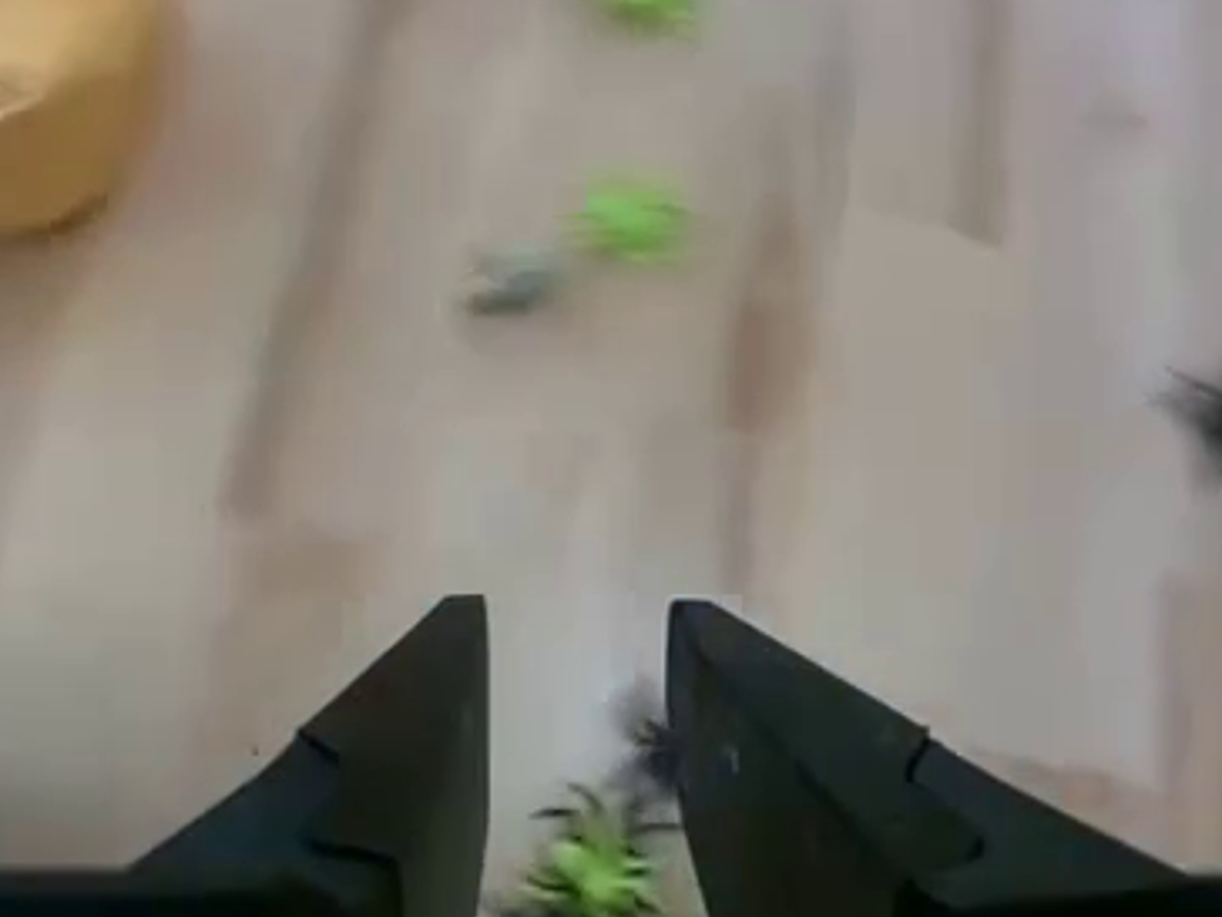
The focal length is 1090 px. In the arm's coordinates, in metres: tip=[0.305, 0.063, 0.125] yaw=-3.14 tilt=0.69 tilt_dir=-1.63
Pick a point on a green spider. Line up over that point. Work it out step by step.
Green spider: pixel (632, 216)
Going straight down, the gripper lands at: (501, 749)
Offset right in the image ≈ 0.033 m
Offset up in the image ≈ 0.129 m
Image right, in the arm's axes = (cos(yaw), sin(yaw)) = (cos(-3.14), sin(-3.14)) = (-1.000, -0.002)
Image up, in the arm's axes = (-sin(yaw), cos(yaw)) = (0.002, -1.000)
Move = offset right × image right + offset up × image up = 0.033 × (-1.000, -0.002) + 0.129 × (0.002, -1.000) = (-0.033, -0.129) m
New position = tip + move = (0.305, 0.063) + (-0.033, -0.129) = (0.272, -0.066) m
Distance to move = √((-0.033)² + (-0.129)²) = 0.133 m
Lined up to begin with (within 0.02 m)? 0.133 ≥ 0.02, so no
